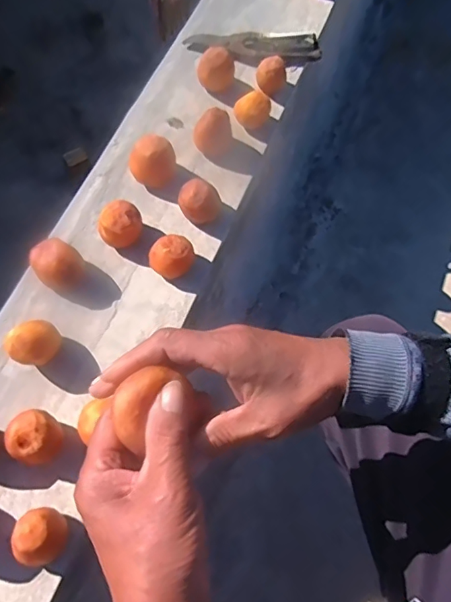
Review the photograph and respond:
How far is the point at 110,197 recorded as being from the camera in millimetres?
611

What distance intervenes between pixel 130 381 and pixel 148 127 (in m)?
0.432

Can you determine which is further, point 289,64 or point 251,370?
point 289,64

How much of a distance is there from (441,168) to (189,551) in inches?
40.06

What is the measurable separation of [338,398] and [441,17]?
4.061 ft

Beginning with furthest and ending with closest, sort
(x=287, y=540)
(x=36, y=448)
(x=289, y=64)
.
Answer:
(x=287, y=540) → (x=289, y=64) → (x=36, y=448)

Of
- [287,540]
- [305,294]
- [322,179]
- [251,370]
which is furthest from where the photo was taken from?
[322,179]

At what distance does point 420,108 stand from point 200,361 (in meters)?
1.025

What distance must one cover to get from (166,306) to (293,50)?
436 millimetres

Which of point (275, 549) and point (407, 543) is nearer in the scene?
point (407, 543)

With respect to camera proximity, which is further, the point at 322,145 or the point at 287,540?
the point at 322,145

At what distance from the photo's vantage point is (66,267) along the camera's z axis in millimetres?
518

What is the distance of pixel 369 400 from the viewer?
333mm

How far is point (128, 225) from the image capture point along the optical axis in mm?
530

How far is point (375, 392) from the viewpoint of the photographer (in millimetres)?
332

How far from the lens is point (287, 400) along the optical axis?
32.1cm

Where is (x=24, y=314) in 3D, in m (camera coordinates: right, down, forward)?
(-0.224, 0.015, 0.533)

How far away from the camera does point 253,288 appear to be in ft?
2.879

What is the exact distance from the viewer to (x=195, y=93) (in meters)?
0.658

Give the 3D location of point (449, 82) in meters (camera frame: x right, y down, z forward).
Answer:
(0.533, -0.521, 1.140)

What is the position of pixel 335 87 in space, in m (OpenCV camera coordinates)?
(0.242, -0.470, 1.051)

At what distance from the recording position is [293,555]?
781mm

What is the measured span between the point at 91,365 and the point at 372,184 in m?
0.737
